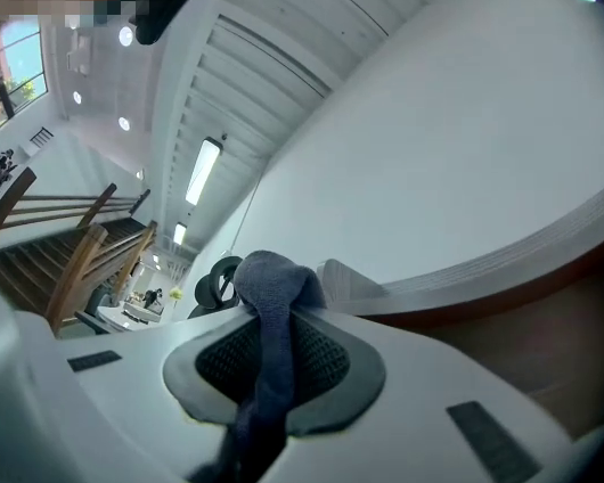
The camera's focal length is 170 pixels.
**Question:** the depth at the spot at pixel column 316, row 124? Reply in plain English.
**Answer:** The z-distance from the camera to the spot at pixel column 316, row 124 is 0.982 meters.

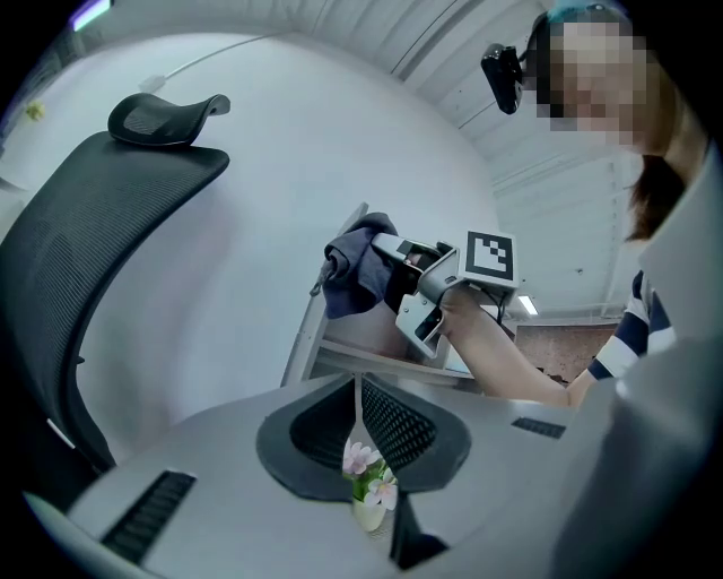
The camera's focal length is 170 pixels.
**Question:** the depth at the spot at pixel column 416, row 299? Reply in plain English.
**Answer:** The z-distance from the camera to the spot at pixel column 416, row 299 is 0.191 meters.

